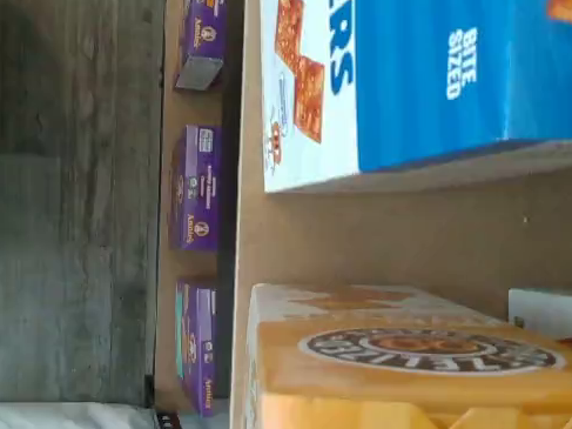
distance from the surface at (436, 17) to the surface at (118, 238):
36 inches
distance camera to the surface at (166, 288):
38 inches
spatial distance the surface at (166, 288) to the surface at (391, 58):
33 inches
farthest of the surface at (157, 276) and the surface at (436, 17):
the surface at (157, 276)
